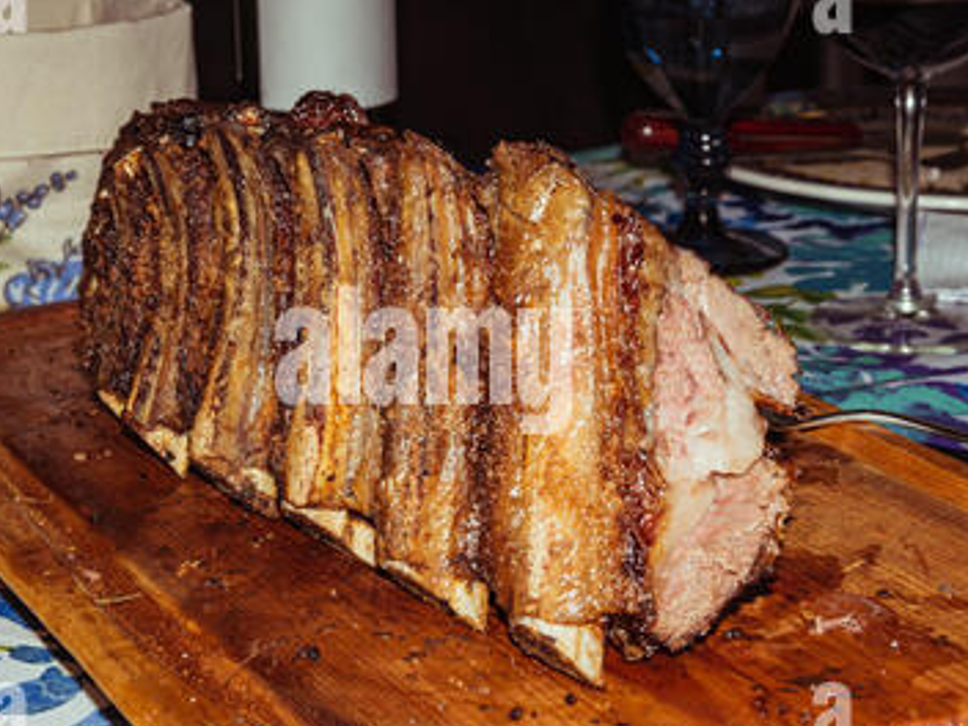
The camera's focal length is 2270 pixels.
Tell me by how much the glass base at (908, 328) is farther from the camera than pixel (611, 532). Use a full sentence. The range offset of the glass base at (908, 328) beyond pixel (611, 532) is 220 millimetres.
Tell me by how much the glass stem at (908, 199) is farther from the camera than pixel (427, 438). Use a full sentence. The range offset of the glass stem at (908, 199) beyond pixel (427, 438) is 188 millimetres.
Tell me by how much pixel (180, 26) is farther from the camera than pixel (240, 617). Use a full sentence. The range offset of pixel (180, 26) beyond pixel (240, 617) is 237 millimetres.
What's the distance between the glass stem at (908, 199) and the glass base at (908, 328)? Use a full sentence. The estimated distance from the glass base at (908, 328) to the glass stem at (908, 199) is 50 millimetres.
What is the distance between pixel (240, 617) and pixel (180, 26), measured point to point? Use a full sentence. The estimated distance from pixel (180, 26) to pixel (240, 617) is 325 millimetres.
